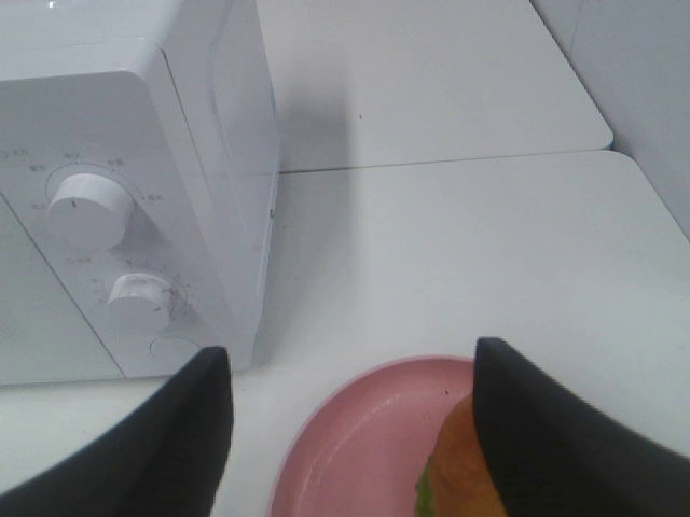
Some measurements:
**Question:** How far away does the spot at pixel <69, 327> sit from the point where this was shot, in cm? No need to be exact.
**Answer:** That's 35 cm.

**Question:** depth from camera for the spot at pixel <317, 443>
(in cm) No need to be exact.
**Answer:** Estimated at 34 cm.

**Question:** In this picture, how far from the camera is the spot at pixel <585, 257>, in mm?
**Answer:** 471 mm, roughly.

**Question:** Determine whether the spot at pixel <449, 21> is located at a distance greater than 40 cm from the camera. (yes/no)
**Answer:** yes

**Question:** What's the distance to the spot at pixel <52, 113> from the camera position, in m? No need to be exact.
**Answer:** I'd say 0.24 m.

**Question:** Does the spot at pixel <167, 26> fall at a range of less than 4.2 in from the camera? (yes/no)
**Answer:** no

